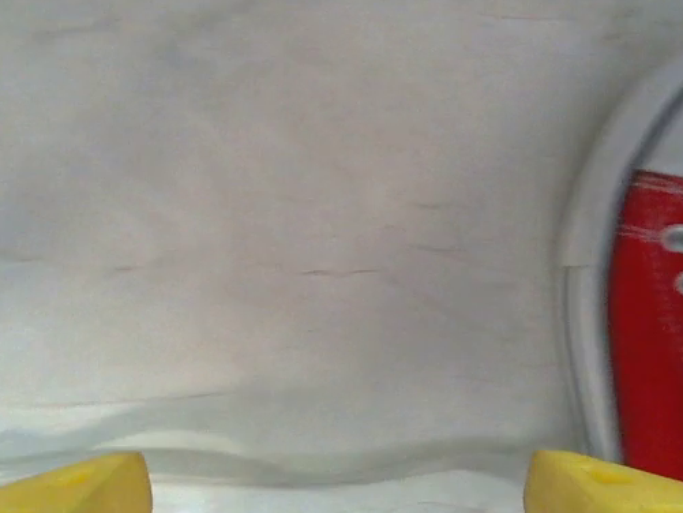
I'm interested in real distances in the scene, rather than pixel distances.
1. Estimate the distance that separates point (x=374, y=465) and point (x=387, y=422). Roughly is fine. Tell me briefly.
The distance is about 17mm.
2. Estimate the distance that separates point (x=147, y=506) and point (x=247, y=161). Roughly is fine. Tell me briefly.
The distance is about 138mm.
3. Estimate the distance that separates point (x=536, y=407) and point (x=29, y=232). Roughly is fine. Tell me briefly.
The distance is about 204mm.
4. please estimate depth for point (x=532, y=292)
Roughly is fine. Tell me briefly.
Looks like 213mm.
